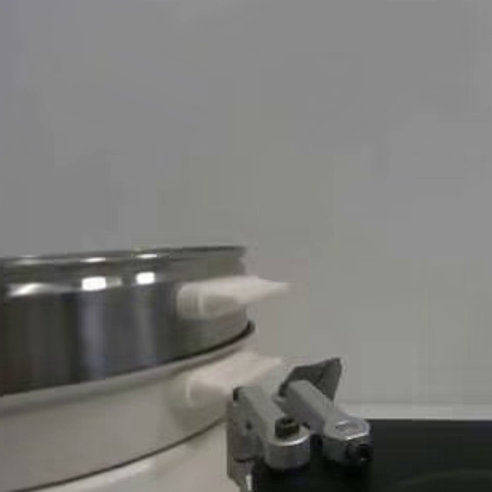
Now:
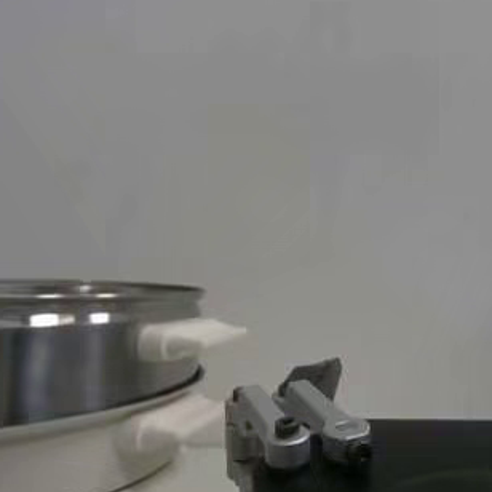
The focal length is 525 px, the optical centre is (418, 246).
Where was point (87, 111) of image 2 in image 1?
[139, 89]
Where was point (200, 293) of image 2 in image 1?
[242, 251]
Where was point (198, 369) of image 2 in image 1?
[248, 325]
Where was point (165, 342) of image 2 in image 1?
[202, 300]
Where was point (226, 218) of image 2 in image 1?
[276, 183]
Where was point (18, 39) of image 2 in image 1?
[73, 25]
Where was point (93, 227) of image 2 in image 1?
[156, 201]
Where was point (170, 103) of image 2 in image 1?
[214, 73]
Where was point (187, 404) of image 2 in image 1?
[236, 360]
